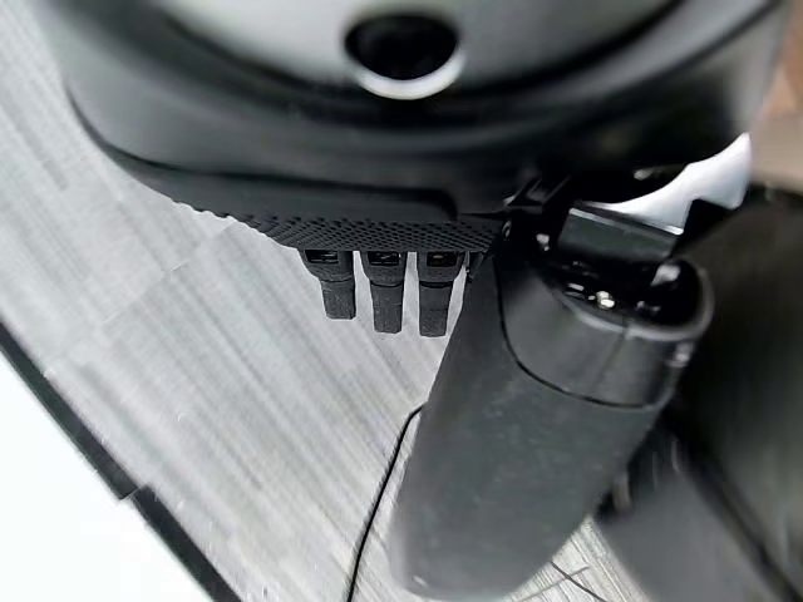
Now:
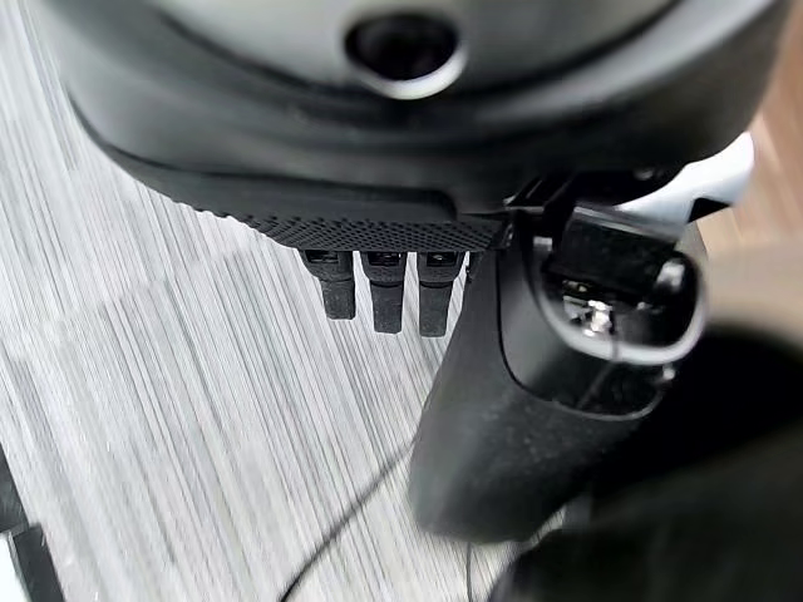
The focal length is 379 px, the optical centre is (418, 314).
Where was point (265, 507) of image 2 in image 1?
[318, 435]
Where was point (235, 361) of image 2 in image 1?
[258, 327]
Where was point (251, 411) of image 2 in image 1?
[284, 364]
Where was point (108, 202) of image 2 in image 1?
[105, 213]
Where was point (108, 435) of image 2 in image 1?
[177, 407]
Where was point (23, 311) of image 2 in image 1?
[70, 325]
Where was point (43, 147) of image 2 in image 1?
[30, 176]
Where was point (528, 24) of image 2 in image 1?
on the gripper
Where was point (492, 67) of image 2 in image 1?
on the gripper
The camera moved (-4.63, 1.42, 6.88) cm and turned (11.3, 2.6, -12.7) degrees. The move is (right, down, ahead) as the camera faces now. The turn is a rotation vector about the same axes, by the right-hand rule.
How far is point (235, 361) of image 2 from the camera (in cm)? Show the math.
Match in image 1: (258, 327)
Lens distortion: small
Corrected for the turn = (258, 327) rotated by (-11.3, -2.6, 12.7) degrees = (227, 364)
Disparity in x = 227 - 235 = -8 px, too small to triangulate
Depth ≈ 61.5 cm
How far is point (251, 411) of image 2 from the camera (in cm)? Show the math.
Match in image 1: (284, 364)
Lens distortion: small
Corrected for the turn = (284, 364) rotated by (-11.3, -2.6, 12.7) degrees = (242, 409)
Disparity in x = 242 - 251 = -9 px, too small to triangulate
Depth ≈ 61.5 cm
